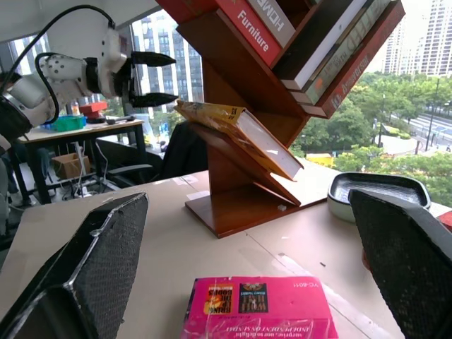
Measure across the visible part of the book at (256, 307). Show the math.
Real size ≈ 13.9 cm
Edge pixels: (187, 307), (328, 307)
Size in pixels = 328 - 187 = 141 px
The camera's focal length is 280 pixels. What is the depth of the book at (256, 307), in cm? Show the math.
Distance = focal length · real size / size in pixels = 280 · 13.9 / 141 = 27.6 cm
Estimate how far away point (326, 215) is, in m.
0.506
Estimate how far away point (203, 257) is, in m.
0.412
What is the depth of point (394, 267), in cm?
7.5
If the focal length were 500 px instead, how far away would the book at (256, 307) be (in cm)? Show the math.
Distance = focal length · real size / size in pixels = 500 · 13.9 / 141 = 49.3 cm
